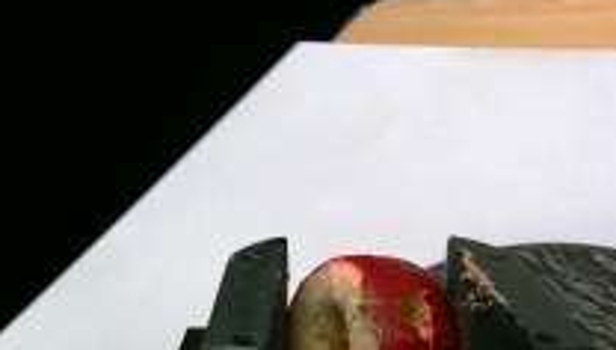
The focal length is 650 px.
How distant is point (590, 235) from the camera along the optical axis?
283 mm

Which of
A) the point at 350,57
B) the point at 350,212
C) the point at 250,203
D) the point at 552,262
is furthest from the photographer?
the point at 350,57

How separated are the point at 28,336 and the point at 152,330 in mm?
139

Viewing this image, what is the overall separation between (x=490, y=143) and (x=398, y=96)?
0.10 meters

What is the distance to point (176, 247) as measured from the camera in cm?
45.8

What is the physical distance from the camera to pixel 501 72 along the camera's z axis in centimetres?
40.6

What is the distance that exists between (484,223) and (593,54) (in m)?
0.13

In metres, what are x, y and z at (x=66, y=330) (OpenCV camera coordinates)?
(-0.173, 0.112, 0.454)

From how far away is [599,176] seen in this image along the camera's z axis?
30.5 centimetres

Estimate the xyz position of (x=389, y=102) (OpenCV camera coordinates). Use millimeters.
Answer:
(56, -49, 450)

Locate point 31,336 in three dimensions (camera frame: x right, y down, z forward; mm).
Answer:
(-208, 121, 476)

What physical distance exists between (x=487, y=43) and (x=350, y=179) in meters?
0.15

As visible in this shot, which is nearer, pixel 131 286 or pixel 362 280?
pixel 362 280

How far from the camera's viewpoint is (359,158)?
42.1cm

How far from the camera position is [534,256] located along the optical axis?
26.2 cm

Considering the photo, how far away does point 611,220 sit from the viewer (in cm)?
28.3

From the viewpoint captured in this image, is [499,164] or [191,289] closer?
[499,164]

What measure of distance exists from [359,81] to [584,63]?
0.17 m

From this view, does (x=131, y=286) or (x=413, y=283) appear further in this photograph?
(x=131, y=286)

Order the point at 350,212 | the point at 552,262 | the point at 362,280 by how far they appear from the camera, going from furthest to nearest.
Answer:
the point at 350,212
the point at 552,262
the point at 362,280

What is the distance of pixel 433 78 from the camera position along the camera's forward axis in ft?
1.45

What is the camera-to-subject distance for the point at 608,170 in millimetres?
305

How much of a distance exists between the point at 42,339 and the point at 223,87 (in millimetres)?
717
